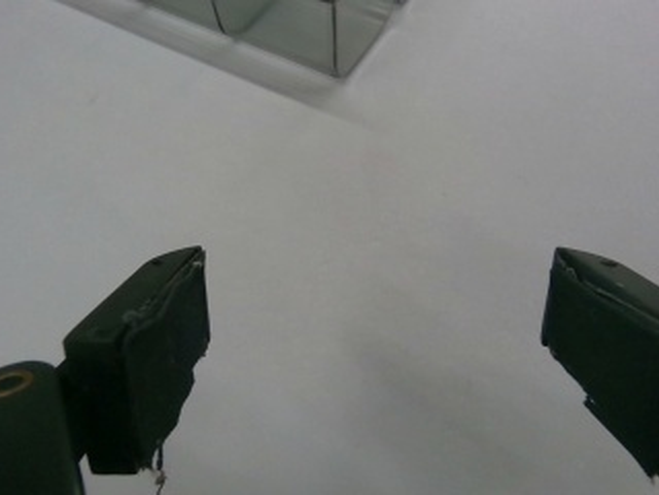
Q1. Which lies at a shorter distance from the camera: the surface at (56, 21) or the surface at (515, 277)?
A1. surface at (515, 277)

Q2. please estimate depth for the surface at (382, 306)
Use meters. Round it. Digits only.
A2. 0.16

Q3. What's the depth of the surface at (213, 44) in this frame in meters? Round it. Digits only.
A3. 0.22

